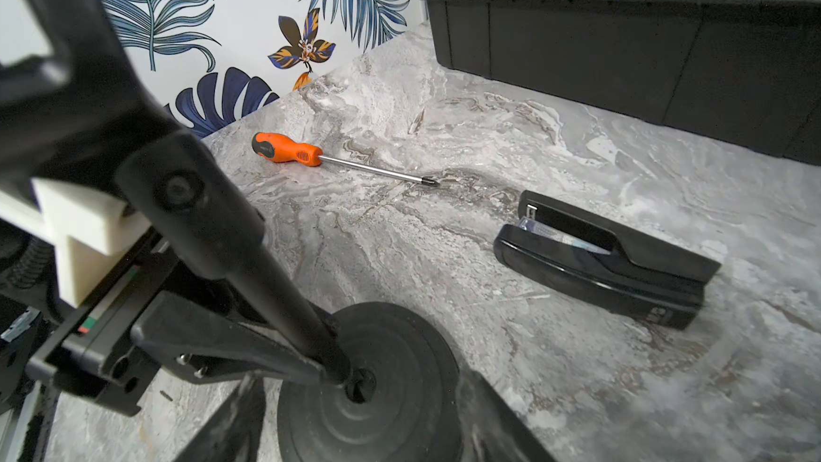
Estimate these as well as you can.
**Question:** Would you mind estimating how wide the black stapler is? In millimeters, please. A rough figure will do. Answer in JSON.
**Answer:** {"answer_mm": 47}

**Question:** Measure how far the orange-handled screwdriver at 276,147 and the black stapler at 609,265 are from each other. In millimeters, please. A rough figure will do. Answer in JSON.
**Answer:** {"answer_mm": 347}

